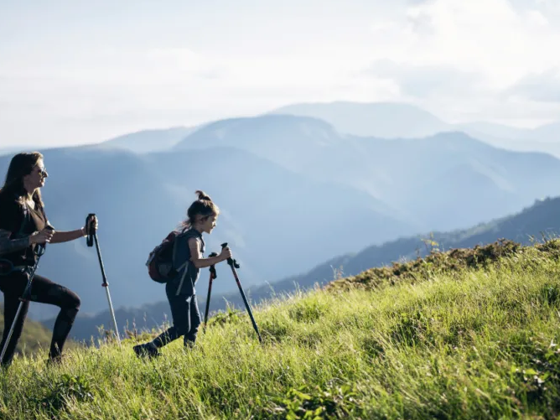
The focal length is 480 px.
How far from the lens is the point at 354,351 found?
14.4ft

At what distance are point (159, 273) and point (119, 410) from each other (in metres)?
2.20

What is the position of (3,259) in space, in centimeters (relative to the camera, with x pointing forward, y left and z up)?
(561, 331, -59)

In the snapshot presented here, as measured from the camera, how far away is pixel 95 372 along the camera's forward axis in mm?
5093

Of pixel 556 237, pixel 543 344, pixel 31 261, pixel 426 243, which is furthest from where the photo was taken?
pixel 426 243

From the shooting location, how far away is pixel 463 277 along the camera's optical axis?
22.4 ft

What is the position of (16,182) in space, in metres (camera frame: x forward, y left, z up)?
(5.90, 3.32, 0.35)

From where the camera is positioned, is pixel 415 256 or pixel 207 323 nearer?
pixel 207 323

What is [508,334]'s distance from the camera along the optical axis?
4067 mm

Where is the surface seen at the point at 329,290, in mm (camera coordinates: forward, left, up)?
(9338, -973, -1584)

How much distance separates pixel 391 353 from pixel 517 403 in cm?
125

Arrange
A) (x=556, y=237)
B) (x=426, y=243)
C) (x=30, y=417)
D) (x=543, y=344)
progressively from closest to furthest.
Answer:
1. (x=543, y=344)
2. (x=30, y=417)
3. (x=556, y=237)
4. (x=426, y=243)

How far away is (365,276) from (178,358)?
209 inches

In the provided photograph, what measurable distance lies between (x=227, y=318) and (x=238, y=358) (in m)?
3.11

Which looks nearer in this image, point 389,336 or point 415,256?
point 389,336

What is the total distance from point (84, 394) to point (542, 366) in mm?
4031

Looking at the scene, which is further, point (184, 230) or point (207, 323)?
point (207, 323)

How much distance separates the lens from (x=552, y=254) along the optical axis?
6560 millimetres

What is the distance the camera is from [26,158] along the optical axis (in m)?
6.06

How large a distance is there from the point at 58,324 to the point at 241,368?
9.69 ft

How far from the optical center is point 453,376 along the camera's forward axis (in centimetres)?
345

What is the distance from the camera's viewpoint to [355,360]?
4191 mm

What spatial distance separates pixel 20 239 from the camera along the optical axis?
221 inches
